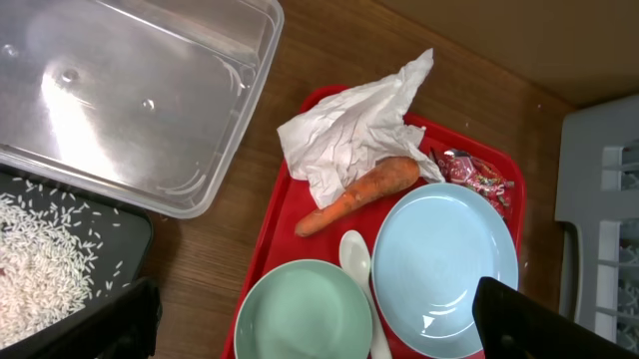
The depth at the white tissue is 336 mm.
Relative to my fingers, the orange carrot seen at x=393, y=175 is on my right.
The sideways correction needed to align the end effector with the white tissue is 31 mm to the right.
